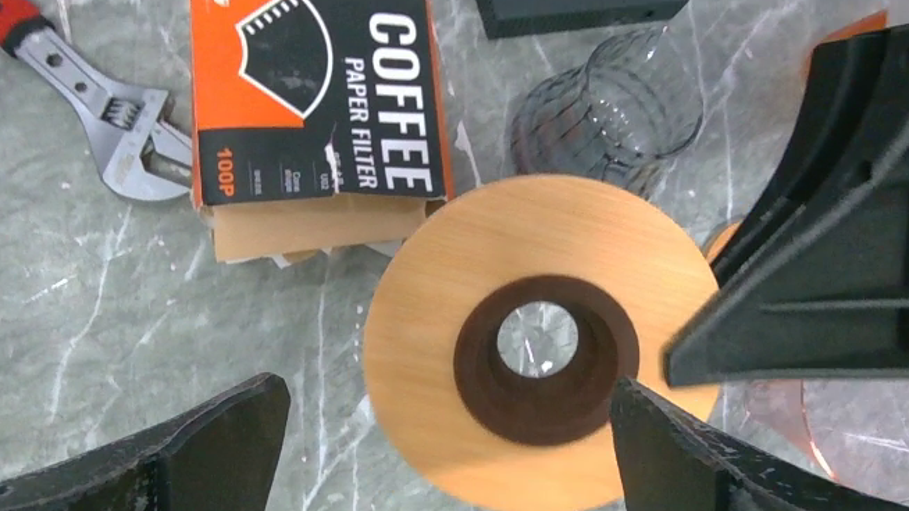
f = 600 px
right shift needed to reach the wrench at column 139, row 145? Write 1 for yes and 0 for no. 0
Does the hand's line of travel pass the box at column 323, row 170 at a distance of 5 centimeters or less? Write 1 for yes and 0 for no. 0
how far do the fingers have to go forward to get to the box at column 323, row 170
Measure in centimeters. 18.4 centimeters
